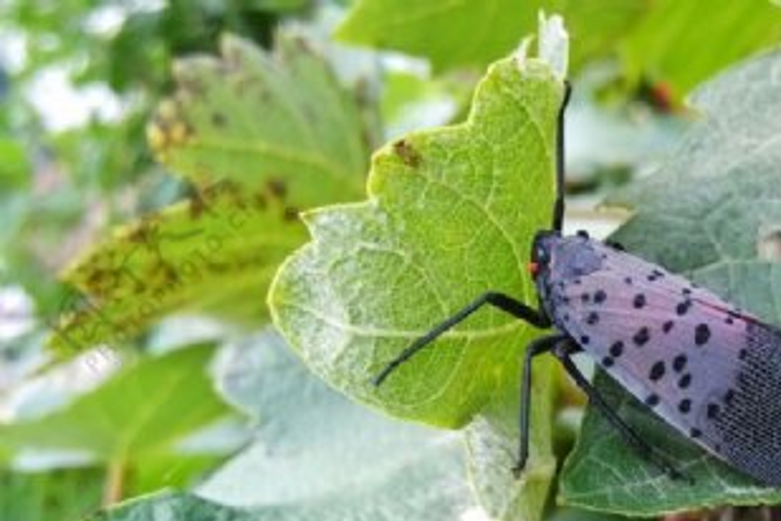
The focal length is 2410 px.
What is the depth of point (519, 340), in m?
0.167
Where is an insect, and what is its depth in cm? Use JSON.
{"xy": [673, 355], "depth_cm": 17.1}
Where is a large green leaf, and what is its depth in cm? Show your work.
Location: (430, 256)
Edges: (350, 395), (544, 64)
Size in the image = sqrt((544 - 350)^2 + (395 - 64)^2) = 384 px
Real size: about 2.5 cm
Depth = focal length * real size / size in the image = 2410 * 2.5 / 384 = 15.7 cm
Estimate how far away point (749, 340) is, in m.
0.167
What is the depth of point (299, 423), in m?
0.208
